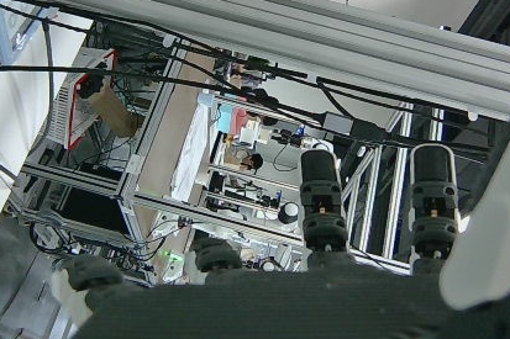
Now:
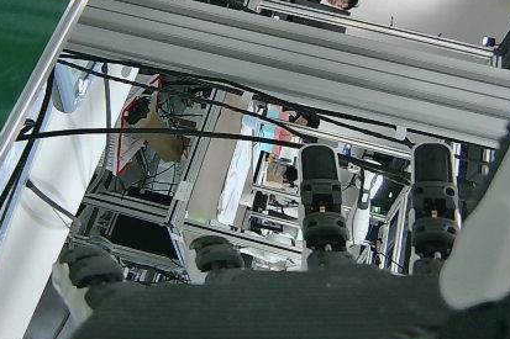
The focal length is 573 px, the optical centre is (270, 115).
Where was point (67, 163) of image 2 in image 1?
[8, 122]
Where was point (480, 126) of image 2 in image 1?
[383, 73]
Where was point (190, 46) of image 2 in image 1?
out of view
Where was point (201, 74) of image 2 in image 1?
[124, 17]
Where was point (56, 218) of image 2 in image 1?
out of view
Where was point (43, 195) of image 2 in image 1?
out of view
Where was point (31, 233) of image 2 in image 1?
out of view
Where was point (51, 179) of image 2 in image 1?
out of view
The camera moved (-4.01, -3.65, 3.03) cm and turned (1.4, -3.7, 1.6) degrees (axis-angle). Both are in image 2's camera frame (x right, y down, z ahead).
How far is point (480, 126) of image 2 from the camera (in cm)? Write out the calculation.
In image 1: (383, 73)
Lens distortion: small
Without the rotation = (383, 73) rotated by (-1.4, 3.7, -1.6) degrees = (421, 83)
Disparity in x = 421 - 480 = -59 px
Pixels from centre = 421 - 270 = 151 px
Depth = (focal length * move right - pixels from centre * move ahead) / disparity = (573 * (-4.01) - 151 * 3.03) / (-59) = (-2297.73 - 457.53) / (-59) = -2755.26 / (-59) = 46.7 cm
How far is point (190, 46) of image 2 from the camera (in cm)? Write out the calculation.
In image 1: out of view, so can't triangulate
Estimated depth ~ 48.9 cm
